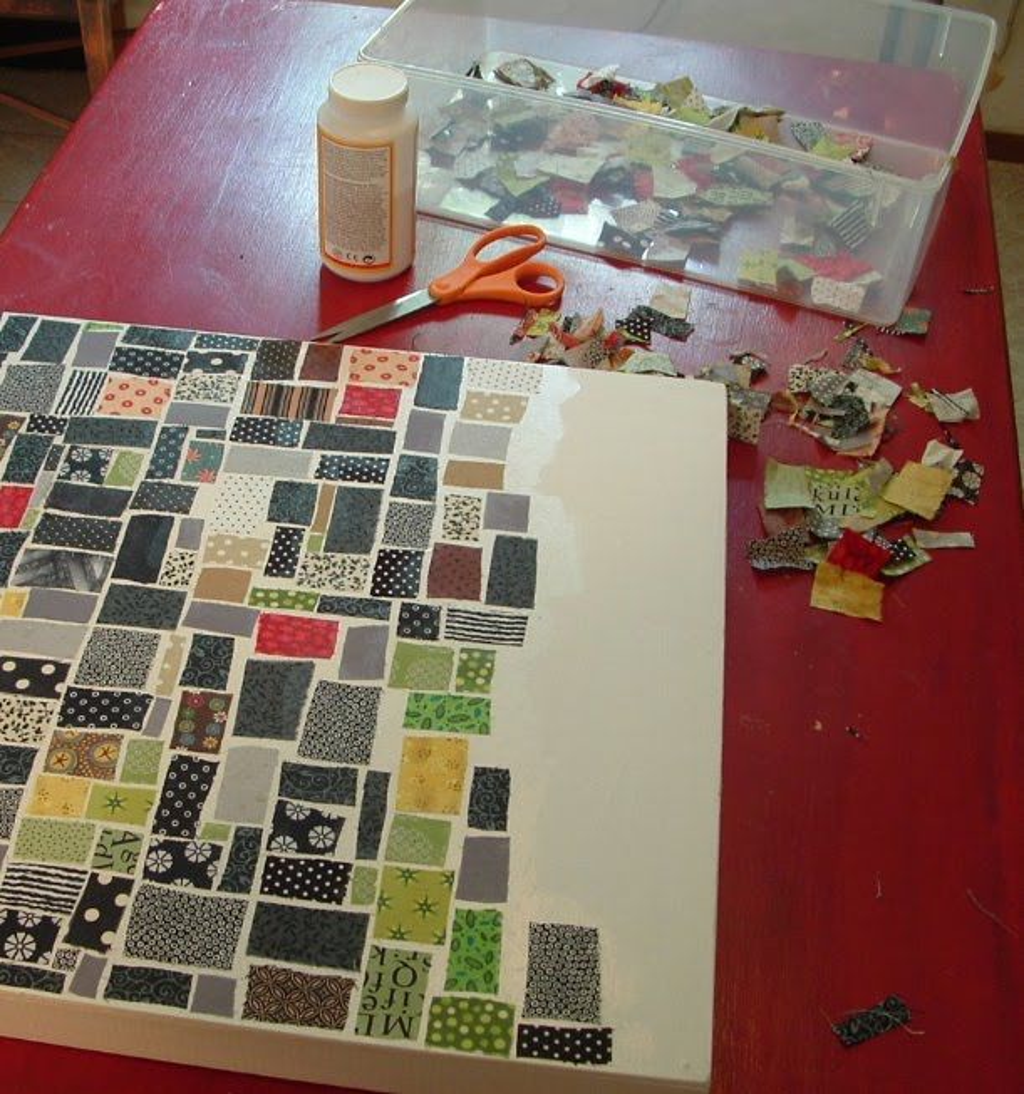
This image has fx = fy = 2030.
For the fabric square near (183, 927) versus the striped fabric piece near (289, 401), closer to the camera is the fabric square.
For the scissors versus the green patterned fabric piece near (393, 994), closer to the camera is the green patterned fabric piece.
For the red fabric piece near (295, 635) versus the white glue bottle, closer to the camera is the red fabric piece.
